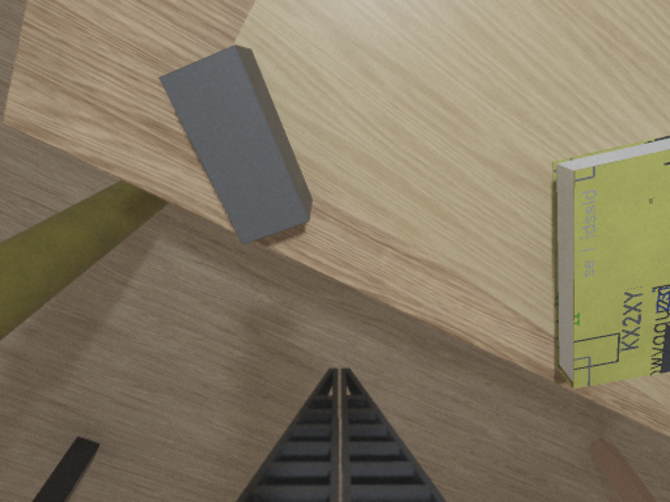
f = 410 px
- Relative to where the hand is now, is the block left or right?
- left
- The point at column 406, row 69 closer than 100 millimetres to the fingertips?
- no
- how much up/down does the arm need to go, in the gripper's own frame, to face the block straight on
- up 55 millimetres
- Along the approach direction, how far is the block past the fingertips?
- about 111 millimetres
